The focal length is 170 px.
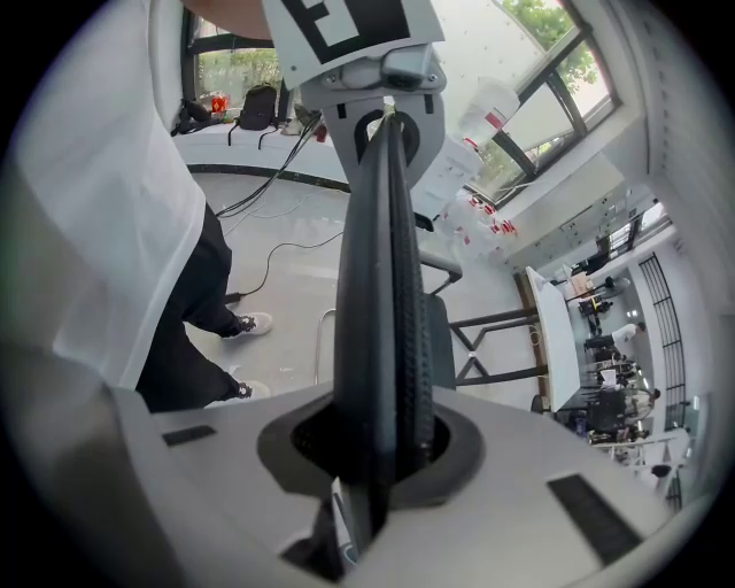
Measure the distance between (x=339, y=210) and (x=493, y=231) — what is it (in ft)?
4.616

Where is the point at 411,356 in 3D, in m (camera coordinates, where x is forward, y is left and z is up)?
(0.065, -0.015, -0.026)

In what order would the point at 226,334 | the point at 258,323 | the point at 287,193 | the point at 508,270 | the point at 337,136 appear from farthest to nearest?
the point at 508,270, the point at 287,193, the point at 258,323, the point at 226,334, the point at 337,136

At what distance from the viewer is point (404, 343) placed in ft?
0.213

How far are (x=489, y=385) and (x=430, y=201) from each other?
1.732 meters

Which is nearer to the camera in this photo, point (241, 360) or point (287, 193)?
point (241, 360)

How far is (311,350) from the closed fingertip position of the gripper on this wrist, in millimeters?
920

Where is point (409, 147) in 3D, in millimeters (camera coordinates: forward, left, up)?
(122, -30, 124)

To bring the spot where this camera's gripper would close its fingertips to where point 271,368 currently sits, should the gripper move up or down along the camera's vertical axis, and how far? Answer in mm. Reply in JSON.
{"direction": "down", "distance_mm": 362}

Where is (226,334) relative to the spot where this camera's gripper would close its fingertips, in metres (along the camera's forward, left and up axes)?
(0.594, 0.732, -0.165)

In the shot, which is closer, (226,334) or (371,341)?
(371,341)

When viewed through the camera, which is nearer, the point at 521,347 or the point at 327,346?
the point at 327,346

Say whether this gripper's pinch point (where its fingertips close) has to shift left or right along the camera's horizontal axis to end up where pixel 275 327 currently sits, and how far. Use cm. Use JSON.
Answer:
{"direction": "left", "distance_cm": 55.8}

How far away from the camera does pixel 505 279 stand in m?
2.046

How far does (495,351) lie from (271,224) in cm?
225.5

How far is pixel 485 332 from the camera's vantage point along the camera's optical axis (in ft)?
4.767

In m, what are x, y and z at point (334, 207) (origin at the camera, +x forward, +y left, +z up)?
(1.349, 0.330, 0.707)

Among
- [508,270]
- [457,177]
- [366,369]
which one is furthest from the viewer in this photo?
[508,270]

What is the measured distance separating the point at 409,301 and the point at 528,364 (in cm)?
262.8

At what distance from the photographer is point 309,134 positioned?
100.3 centimetres

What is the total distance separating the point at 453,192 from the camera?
119.8cm

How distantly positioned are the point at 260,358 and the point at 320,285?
0.562 metres

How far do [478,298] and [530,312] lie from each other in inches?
35.83

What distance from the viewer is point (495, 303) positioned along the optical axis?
1745 mm

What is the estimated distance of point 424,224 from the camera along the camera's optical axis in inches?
56.45

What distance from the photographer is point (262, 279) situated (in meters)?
0.957

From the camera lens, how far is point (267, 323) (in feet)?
2.867
